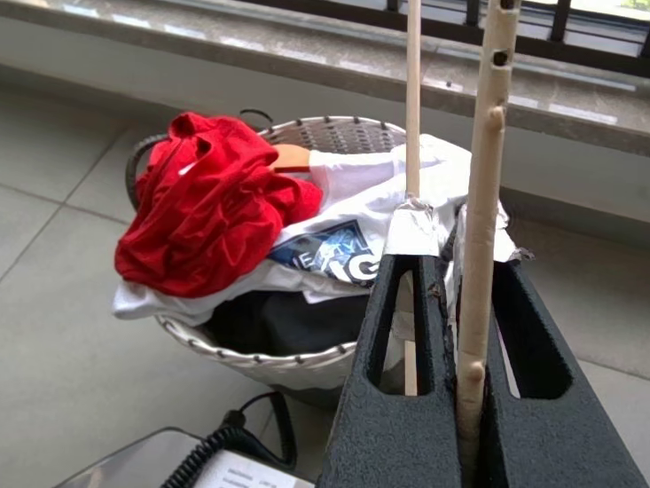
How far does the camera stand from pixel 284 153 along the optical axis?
29.32 inches

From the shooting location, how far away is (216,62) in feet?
3.39

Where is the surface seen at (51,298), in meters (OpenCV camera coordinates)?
(-0.489, 0.099, 1.110)

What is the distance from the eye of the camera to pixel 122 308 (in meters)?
0.65

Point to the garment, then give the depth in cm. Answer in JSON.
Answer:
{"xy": [207, 204], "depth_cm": 60.6}

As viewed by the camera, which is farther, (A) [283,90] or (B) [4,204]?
(B) [4,204]

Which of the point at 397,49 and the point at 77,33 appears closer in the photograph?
the point at 397,49

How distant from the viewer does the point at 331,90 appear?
95.7 centimetres

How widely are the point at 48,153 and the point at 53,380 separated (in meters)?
0.54

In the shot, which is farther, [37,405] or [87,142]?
[87,142]

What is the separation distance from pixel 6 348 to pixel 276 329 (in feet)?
2.18

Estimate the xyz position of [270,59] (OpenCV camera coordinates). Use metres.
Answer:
(-0.085, -0.303, 0.963)

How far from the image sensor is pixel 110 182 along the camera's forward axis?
1247 mm

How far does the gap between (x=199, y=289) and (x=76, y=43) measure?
77.9 centimetres

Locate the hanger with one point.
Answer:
(293, 160)

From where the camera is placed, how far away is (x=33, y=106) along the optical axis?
140.9cm

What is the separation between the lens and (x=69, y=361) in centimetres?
103.2

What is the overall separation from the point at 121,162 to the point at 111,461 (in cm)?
75.9

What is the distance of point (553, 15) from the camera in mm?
770
